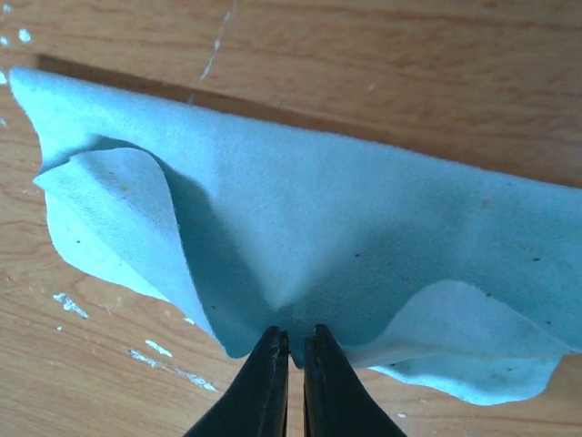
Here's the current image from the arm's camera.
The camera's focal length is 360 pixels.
Input: How far off is the spot at (185, 59) from whoever took this picture? A rough figure will do.
Output: Approximately 8 cm
Input: Between the spot at (435, 368) and the spot at (184, 204), what's the distance? A rough figure will do.
Output: Approximately 8 cm
Input: Please give distance of the spot at (125, 84) from the spot at (173, 165). A rough figure will do.
Output: Approximately 2 cm
Input: Looking at this photo, what's the depth of the spot at (173, 165)? A rough figure will do.
Output: Approximately 8 cm
Input: need distance the spot at (185, 59) to the spot at (212, 305)
A rough figure will do.
Output: Approximately 6 cm
Input: What's the camera depth reading for the spot at (212, 305)? A rough figure will do.
Output: Approximately 10 cm
